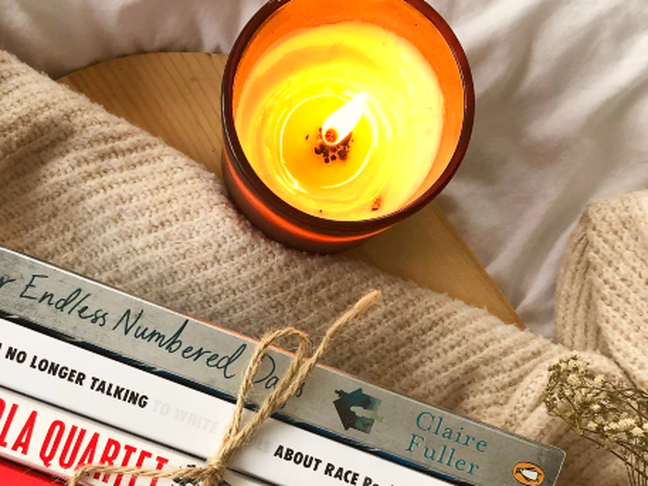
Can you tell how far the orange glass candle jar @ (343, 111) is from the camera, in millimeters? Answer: 380 mm
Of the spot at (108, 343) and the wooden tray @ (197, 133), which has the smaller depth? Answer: The spot at (108, 343)
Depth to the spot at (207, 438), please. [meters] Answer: 0.317 m
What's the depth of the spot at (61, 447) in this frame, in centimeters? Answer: 31.5 cm
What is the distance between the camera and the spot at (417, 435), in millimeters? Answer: 321 mm
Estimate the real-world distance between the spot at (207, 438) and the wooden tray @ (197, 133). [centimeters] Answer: 15.6 cm
